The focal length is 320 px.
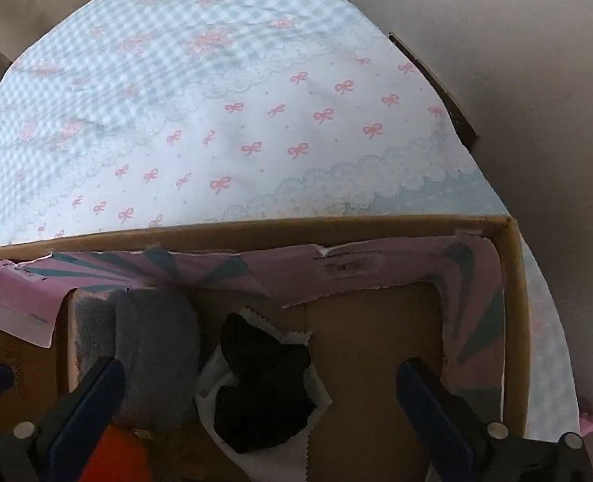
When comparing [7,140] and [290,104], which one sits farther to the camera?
[7,140]

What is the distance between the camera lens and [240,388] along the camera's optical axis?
0.509ft

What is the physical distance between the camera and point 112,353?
0.128 meters

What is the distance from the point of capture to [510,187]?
345 mm

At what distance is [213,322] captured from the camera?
0.183 meters

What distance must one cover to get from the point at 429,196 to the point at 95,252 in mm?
193

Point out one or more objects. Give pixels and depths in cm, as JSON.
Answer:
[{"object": "box", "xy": [514, 331], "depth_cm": 8.2}]

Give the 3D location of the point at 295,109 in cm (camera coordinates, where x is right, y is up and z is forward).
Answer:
(0.1, 9.8, 22.7)

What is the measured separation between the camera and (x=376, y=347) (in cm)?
16.3

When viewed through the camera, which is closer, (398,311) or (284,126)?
(398,311)

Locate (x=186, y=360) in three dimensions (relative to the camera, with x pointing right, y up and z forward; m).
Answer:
(-0.056, -0.061, 0.151)

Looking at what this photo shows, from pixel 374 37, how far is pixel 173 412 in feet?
1.025

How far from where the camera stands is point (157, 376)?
0.444 ft

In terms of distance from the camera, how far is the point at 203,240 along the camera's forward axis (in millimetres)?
110

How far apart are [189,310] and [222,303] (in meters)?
0.022

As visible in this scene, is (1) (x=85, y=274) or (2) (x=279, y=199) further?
(2) (x=279, y=199)

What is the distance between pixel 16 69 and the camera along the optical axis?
0.307 meters

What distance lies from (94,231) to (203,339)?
0.486ft
